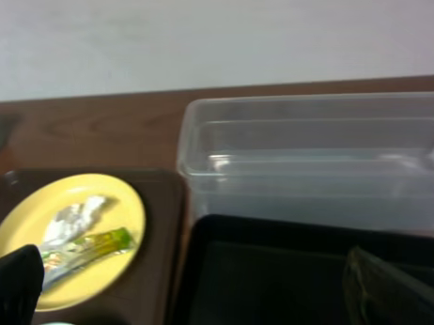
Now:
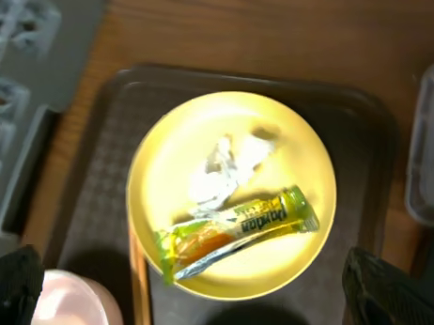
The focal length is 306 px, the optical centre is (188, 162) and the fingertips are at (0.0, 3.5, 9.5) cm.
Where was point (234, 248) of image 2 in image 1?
[71, 269]
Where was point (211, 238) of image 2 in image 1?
[54, 264]
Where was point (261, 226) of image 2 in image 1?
[93, 250]
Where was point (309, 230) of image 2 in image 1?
[128, 249]
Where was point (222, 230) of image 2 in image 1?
[63, 258]
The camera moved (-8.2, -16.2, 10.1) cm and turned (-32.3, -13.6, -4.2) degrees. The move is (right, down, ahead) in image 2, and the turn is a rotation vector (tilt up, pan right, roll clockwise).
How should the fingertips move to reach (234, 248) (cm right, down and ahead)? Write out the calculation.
Same point in image 1: (71, 269)
Lens distortion: small
Without the rotation = (71, 269) rotated by (32.3, 13.6, 4.2) degrees = (151, 84)
Shift in y = 84 - 248 = -164 px
Pixels from centre = 84 - 162 = -78 px
Depth = (focal length · move down - pixels from centre · move ahead) / shift = (306 · (-16.2) - (-78) · 10.1) / (-164) = (-4957.2 - (-787.8)) / (-164) = -4169.4 / (-164) = 25.4 cm
Right of the camera = (x - centre x) · depth / focal length = (234 - 188) · 25.4 / 306 = 3.8 cm
Down from the camera = (y - centre y) · depth / focal length = (248 - 162) · 25.4 / 306 = 7.1 cm
From the fingertips = (right, down, depth) - fingertips = (3.8, 7.1, 25.4) - (0.0, 3.5, 9.5) = (3.8, 3.6, 15.9) cm
Would closing now pinch that exact spot? no
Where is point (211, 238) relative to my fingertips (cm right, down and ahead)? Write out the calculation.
Same point in image 1: (54, 264)
Lens distortion: small
Without the rotation = (54, 264) rotated by (32.3, 13.6, 4.2) degrees = (136, 78)
Shift in y = 78 - 238 = -160 px
Pixels from centre = 78 - 162 = -84 px
Depth = (focal length · move down - pixels from centre · move ahead) / shift = (306 · (-16.2) - (-84) · 10.1) / (-160) = (-4957.2 - (-848.4)) / (-160) = -4108.8 / (-160) = 25.7 cm
Right of the camera = (x - centre x) · depth / focal length = (211 - 188) · 25.7 / 306 = 1.9 cm
Down from the camera = (y - centre y) · depth / focal length = (238 - 162) · 25.7 / 306 = 6.4 cm
From the fingertips = (right, down, depth) - fingertips = (1.9, 6.4, 25.7) - (0.0, 3.5, 9.5) = (1.9, 2.9, 16.2) cm
Would closing now pinch that exact spot? no
